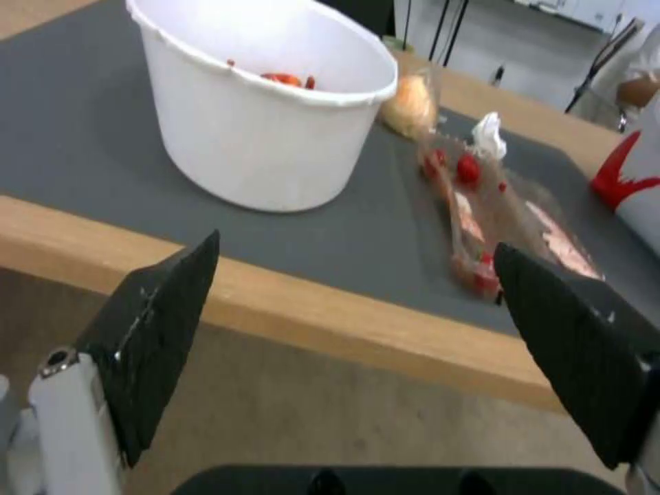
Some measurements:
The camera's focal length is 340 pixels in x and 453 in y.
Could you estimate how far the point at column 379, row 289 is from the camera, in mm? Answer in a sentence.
The depth of the point at column 379, row 289 is 268 millimetres.
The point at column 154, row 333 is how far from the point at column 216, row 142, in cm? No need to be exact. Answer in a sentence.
distance from the point at column 216, row 142 to the point at column 154, row 333 is roughly 19 centimetres
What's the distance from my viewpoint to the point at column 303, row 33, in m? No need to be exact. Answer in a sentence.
The estimated depth of the point at column 303, row 33 from the camera is 0.38 metres.
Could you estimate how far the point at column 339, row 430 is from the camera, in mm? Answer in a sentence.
From where the picture was taken, the point at column 339, row 430 is about 1064 millimetres away.
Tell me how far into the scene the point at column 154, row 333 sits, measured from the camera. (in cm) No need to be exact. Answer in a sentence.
The point at column 154, row 333 sits 8 centimetres from the camera.
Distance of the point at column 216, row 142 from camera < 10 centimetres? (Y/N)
N
